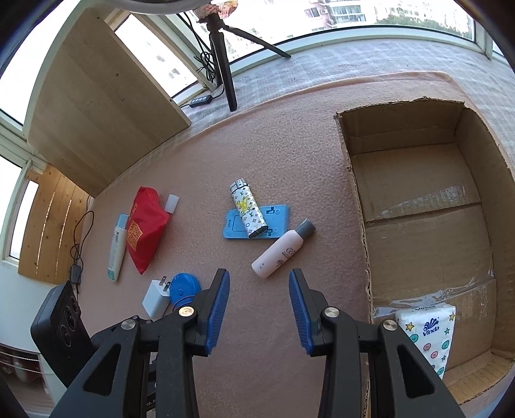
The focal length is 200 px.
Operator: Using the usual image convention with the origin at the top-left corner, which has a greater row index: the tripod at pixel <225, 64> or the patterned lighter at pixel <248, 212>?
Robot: the patterned lighter
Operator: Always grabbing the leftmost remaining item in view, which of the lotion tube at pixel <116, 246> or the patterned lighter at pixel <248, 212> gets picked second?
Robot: the patterned lighter
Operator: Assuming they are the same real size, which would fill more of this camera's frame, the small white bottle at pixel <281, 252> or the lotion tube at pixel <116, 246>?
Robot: the small white bottle
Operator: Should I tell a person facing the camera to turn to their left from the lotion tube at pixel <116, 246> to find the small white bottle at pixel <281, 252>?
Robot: yes
